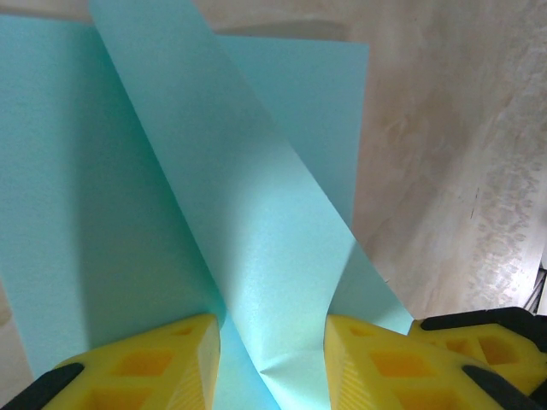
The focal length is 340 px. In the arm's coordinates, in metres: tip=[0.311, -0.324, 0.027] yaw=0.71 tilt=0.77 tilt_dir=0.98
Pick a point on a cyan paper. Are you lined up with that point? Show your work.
Cyan paper: at (276, 243)
Going straight down, the gripper lands at: (270, 330)
Error right in the picture ≈ -0.002 m
Error up in the picture ≈ 0.028 m
Picture right, in the arm's axes = (cos(yaw), sin(yaw)) = (cos(0.71), sin(0.71)) = (0.758, 0.652)
Picture up, in the arm's axes = (-sin(yaw), cos(yaw)) = (-0.652, 0.758)
Move = error right × picture right + error up × picture up = -0.002 × (0.758, 0.652) + 0.028 × (-0.652, 0.758) = (-0.020, 0.020) m
Target = tip + move = (0.311, -0.324) + (-0.020, 0.020) = (0.291, -0.304) m
Distance to move = √((-0.020)² + 0.020²) = 0.028 m
Lined up (within 0.02 m)? 0.028 ≥ 0.02, so no
